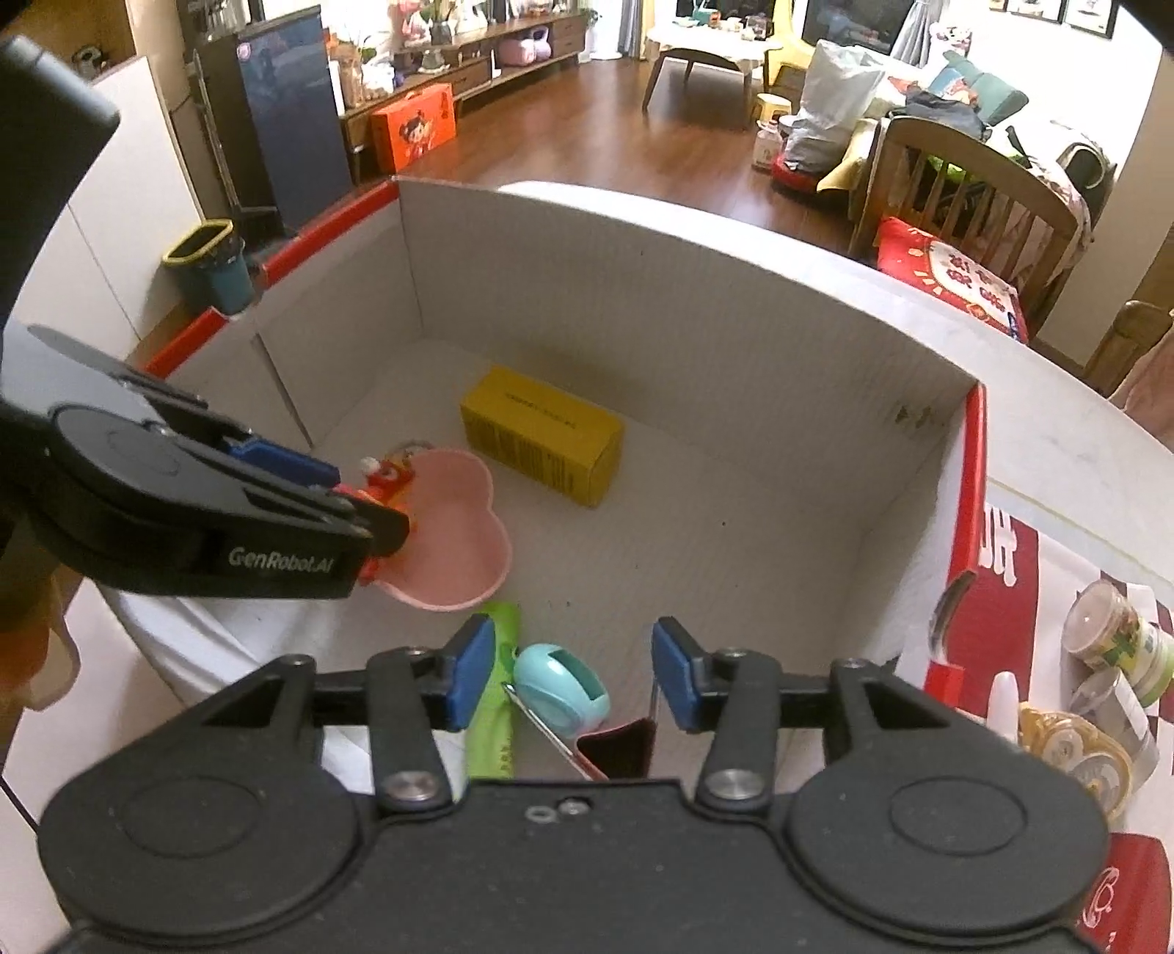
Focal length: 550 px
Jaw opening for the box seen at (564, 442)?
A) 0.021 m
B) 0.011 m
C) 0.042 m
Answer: C) 0.042 m
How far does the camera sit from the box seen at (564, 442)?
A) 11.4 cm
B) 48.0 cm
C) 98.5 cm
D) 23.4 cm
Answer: D) 23.4 cm
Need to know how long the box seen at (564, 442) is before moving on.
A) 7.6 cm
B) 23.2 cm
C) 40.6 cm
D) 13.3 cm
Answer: A) 7.6 cm
